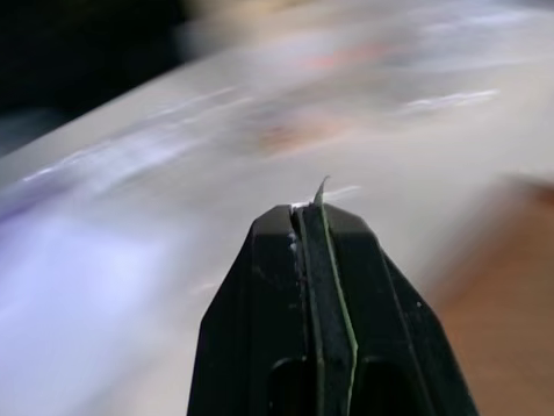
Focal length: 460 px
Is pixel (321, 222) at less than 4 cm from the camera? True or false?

False.

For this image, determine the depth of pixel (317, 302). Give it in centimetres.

6.5 cm.

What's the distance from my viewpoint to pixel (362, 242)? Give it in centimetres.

7.6 cm.

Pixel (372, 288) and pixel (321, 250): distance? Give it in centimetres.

1.0 cm.

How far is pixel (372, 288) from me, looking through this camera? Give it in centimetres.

6.8 cm.

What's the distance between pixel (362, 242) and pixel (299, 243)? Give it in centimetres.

1.1 cm.

